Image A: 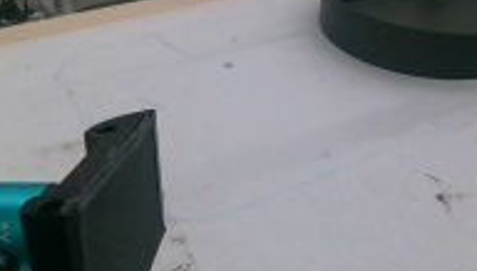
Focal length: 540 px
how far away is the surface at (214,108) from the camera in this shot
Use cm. 29.7 cm or so.
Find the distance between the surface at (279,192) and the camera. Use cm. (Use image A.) 24.1 cm, roughly.
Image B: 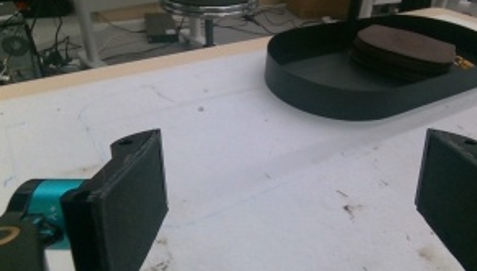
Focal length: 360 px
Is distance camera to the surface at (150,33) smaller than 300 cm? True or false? True
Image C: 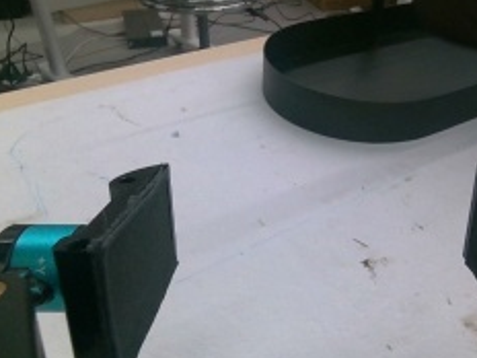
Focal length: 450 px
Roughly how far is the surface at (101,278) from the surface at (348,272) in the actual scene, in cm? They're about 15.2 cm apart.
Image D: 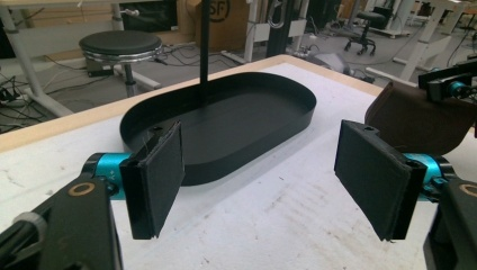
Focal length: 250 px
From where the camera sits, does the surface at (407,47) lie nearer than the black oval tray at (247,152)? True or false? False
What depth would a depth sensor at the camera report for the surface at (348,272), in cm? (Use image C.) 20.3 cm or so.
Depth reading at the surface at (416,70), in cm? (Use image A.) I'd estimate 31.7 cm.
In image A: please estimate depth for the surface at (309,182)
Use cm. It's roughly 24.5 cm from the lens.
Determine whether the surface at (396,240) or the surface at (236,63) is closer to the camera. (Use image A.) It looks like the surface at (396,240) is nearer.
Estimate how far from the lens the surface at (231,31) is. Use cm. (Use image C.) 237.2 cm.
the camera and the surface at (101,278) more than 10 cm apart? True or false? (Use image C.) False
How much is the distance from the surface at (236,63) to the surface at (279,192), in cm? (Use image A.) About 12.1 cm apart.
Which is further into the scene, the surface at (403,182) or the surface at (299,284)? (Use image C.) The surface at (403,182) is further.
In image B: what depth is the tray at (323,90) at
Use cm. Its depth is about 30.0 cm.
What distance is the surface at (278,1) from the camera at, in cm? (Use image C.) Maybe 279.6 cm.
